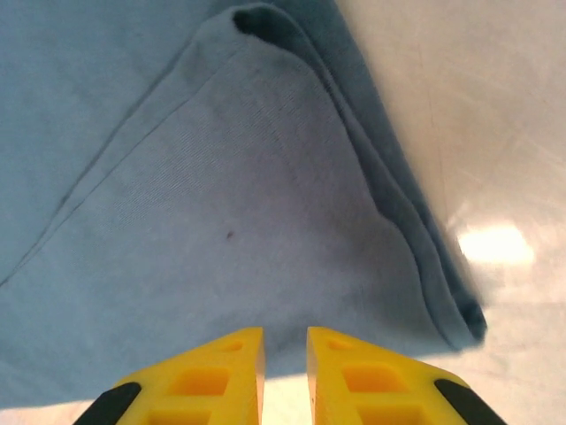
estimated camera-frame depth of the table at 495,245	9.2 cm.
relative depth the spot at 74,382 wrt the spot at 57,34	12.9 cm.
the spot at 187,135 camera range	11.1 cm.
